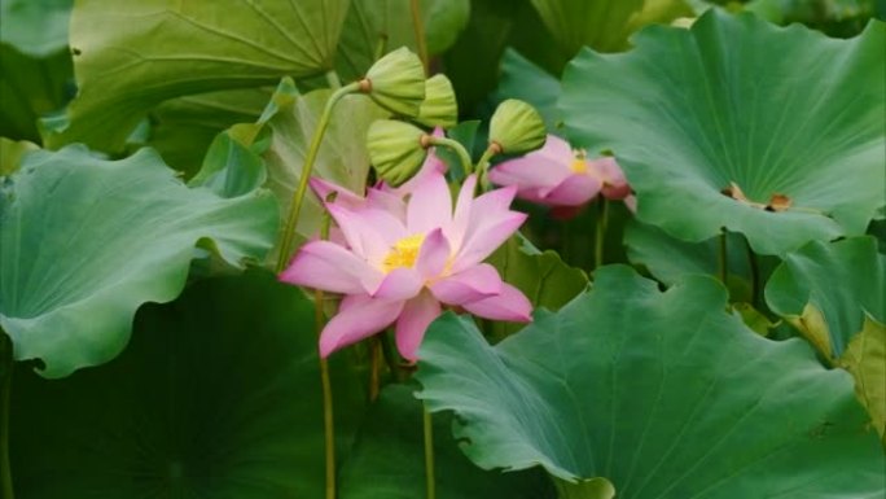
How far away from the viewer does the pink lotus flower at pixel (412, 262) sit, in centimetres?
It's 213.2 cm away.
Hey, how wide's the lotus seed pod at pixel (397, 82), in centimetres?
That'd be about 5.7 cm.
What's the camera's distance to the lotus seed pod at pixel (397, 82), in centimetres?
It's roughly 214.9 cm from the lens.
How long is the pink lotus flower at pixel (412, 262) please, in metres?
Around 0.208 m, longest side.
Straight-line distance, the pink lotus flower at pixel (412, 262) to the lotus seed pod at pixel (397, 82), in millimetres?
157 mm or so.
